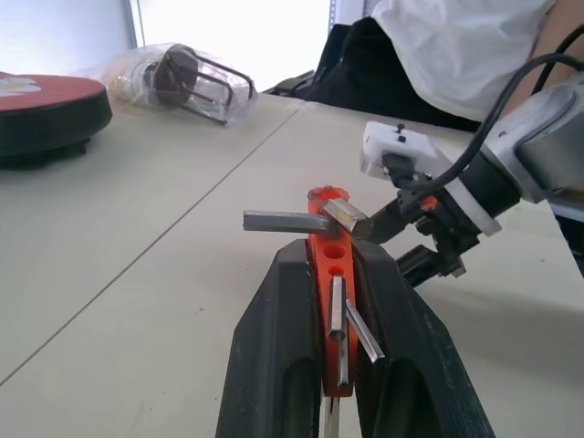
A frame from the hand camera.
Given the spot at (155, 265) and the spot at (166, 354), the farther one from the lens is the spot at (155, 265).
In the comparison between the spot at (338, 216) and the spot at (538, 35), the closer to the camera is the spot at (338, 216).
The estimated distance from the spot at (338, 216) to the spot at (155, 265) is 24.0 centimetres.
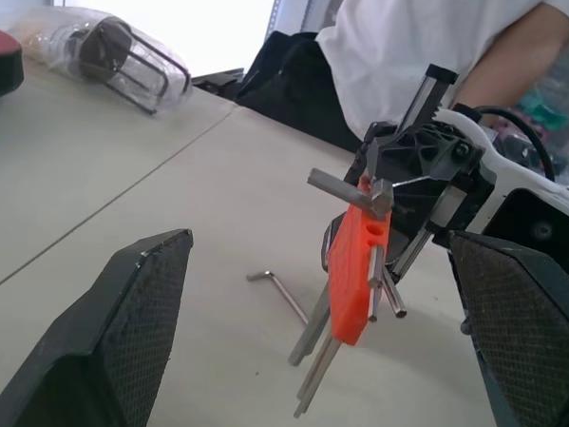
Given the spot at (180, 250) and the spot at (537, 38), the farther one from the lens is the spot at (537, 38).
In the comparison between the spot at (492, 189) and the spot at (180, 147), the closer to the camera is the spot at (492, 189).
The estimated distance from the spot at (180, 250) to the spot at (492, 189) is 13.9 centimetres.
